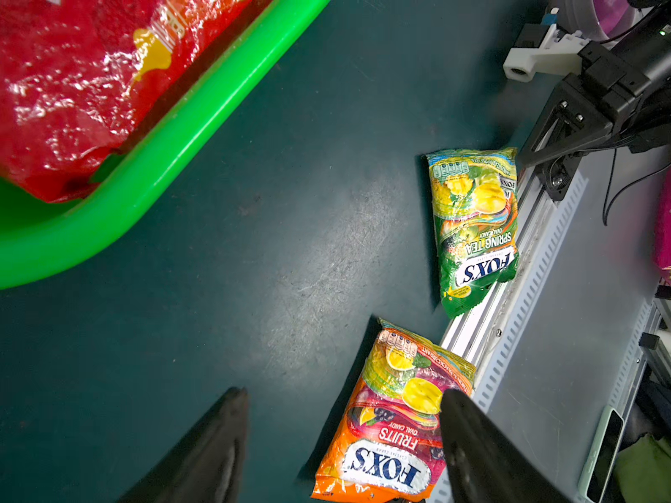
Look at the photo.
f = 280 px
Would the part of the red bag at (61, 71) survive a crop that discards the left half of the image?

no

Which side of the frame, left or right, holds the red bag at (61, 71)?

left

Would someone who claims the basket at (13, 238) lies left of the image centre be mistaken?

no

